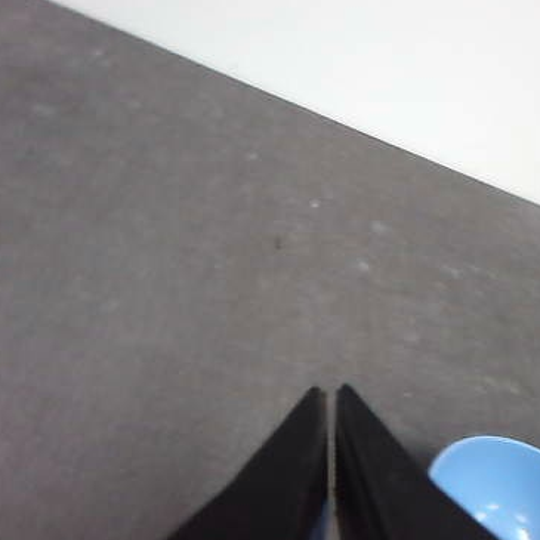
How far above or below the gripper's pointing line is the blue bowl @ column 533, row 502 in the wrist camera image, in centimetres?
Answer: 20.0 centimeters down in the wrist view.
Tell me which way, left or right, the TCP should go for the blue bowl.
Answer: That's right.
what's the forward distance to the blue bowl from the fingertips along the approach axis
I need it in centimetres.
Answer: 20.3 centimeters from the fingertips.
